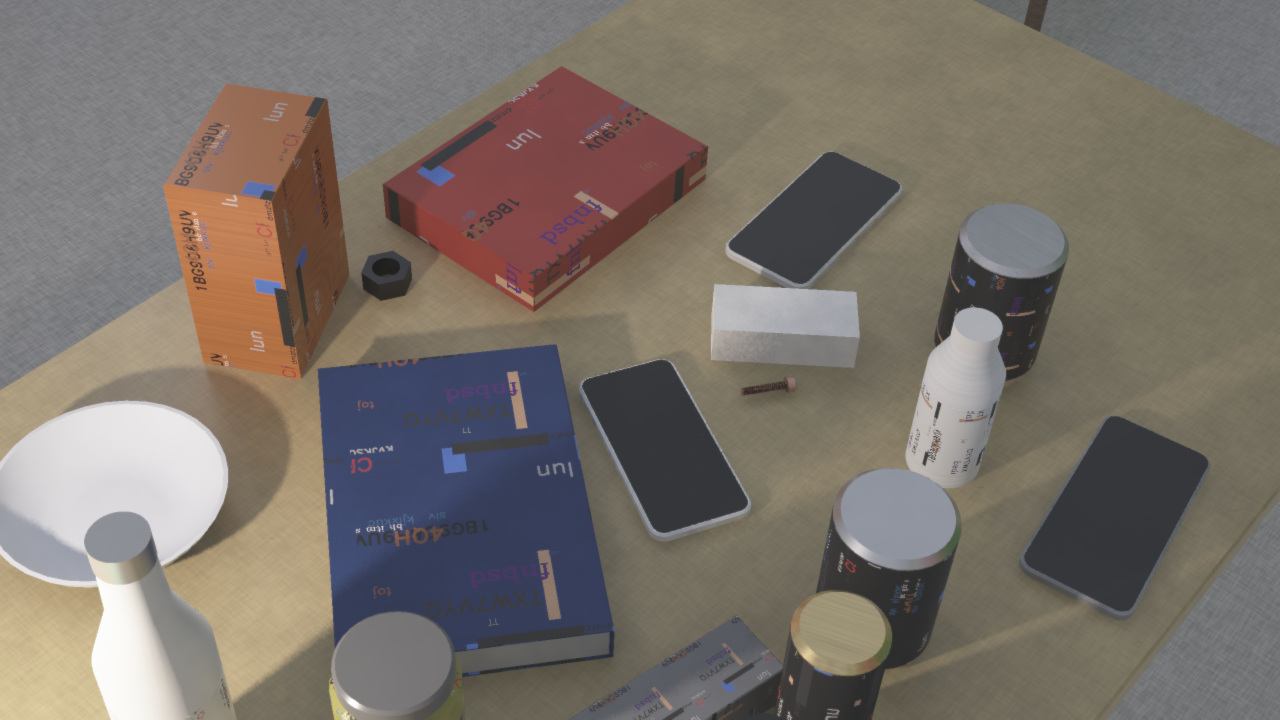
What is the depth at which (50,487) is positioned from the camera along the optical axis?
105.1 centimetres

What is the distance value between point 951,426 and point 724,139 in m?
0.388

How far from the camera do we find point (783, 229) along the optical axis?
125.0 cm

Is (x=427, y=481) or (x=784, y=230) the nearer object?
(x=427, y=481)

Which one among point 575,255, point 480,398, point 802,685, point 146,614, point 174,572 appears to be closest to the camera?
point 146,614

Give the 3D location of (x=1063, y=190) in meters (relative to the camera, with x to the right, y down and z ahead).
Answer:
(0.339, -0.136, 1.307)

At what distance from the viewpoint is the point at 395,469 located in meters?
1.046

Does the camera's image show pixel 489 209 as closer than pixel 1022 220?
No

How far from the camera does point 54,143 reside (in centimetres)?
241.0

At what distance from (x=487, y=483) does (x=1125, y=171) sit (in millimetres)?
615

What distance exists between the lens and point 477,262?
1.202 meters

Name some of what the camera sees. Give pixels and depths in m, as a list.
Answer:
- nut [386,267]: 1.206 m
- bottle [958,401]: 1.029 m

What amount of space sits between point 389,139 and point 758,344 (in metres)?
1.412

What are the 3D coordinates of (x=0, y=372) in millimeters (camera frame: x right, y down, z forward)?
(-821, 16, 2093)

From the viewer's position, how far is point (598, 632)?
96.7 centimetres

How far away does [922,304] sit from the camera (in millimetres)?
1211

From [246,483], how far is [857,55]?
66.7cm

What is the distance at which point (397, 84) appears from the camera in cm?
253.9
